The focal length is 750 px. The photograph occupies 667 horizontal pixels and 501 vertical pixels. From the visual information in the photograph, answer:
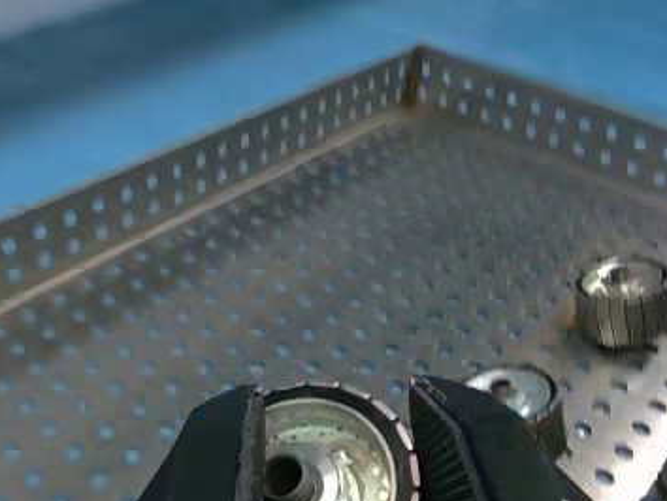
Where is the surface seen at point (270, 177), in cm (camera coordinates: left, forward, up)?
(3.3, 39.2, 3.7)

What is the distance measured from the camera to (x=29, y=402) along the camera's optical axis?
0.256 m

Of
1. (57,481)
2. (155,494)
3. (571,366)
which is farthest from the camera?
(571,366)

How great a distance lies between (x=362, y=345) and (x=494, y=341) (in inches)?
2.11

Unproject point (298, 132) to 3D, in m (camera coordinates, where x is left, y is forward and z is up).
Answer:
(0.019, 0.399, 0.062)

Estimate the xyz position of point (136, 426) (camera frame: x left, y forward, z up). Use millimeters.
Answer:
(68, 252, -62)

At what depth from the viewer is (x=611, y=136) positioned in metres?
0.410

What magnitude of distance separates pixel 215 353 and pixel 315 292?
0.055 metres

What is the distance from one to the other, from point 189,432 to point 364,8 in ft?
1.960

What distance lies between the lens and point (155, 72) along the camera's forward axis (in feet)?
1.672

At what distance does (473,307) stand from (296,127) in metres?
0.143

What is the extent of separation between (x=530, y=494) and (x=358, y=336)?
8.97 inches

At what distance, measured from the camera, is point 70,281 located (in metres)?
0.311

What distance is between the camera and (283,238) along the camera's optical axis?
349 millimetres

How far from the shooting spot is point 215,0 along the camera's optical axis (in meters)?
0.633

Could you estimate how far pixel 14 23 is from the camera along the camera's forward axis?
0.569 metres

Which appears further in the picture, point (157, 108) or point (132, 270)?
point (157, 108)

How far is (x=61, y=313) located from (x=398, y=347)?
13.7cm

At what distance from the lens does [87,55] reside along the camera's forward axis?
1.735 feet

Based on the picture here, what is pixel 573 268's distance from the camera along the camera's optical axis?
0.351m

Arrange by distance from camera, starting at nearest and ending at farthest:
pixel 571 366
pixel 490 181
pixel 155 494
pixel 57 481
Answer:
1. pixel 155 494
2. pixel 57 481
3. pixel 571 366
4. pixel 490 181

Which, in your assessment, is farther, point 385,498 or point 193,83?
point 193,83

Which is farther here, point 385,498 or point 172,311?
point 172,311
